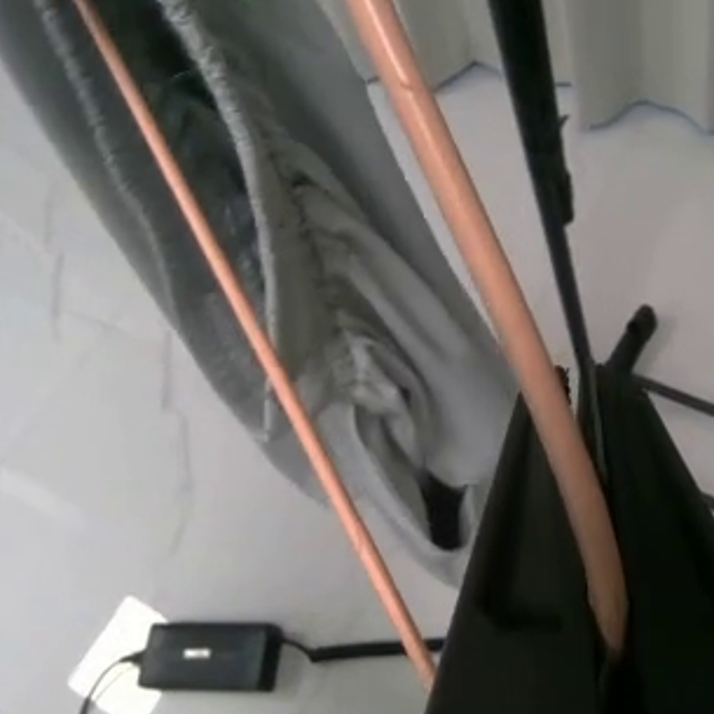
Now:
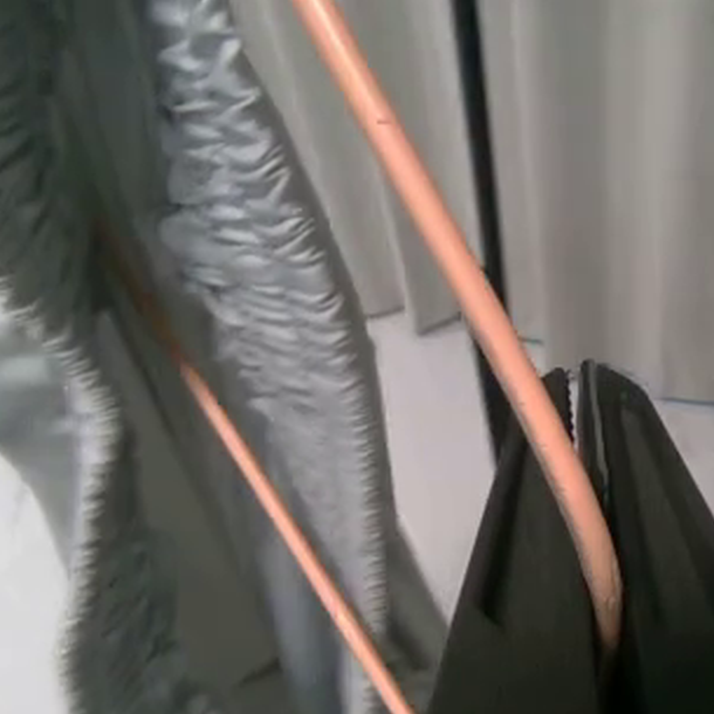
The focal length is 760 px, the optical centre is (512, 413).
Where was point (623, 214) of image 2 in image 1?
out of view
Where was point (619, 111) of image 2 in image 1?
out of view
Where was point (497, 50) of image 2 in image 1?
out of view
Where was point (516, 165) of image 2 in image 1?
out of view
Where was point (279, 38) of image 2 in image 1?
out of view
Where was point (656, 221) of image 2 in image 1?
out of view
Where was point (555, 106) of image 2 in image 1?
out of view
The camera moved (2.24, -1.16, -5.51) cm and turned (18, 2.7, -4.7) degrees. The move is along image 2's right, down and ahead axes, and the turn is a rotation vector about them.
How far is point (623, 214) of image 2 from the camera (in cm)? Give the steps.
Match in image 1: out of view, so can't triangulate
Depth ≈ 138.2 cm
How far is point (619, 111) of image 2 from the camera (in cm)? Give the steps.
Match in image 1: out of view, so can't triangulate
Depth ≈ 124.8 cm
